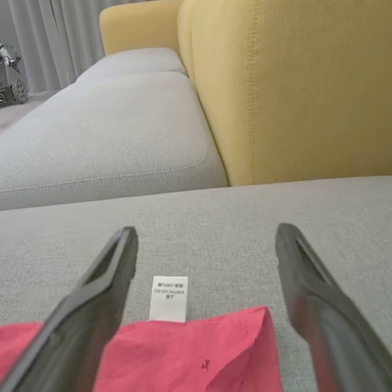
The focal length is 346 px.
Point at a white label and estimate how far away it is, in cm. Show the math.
Pixel: (168, 297)
Opposite edges: (167, 321), (170, 276)
Span in pixels = sqrt((170 - 167)^2 + (321 - 276)^2) = 45 px
Physical span: about 3.0 cm
Distance = focal length * physical span / span in pixels = 346 * 3.0 / 45 = 23.1 cm
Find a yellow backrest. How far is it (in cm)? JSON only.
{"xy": [312, 55], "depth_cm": 48.7}
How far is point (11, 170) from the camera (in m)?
0.640
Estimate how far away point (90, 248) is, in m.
0.334
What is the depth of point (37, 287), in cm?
29.2
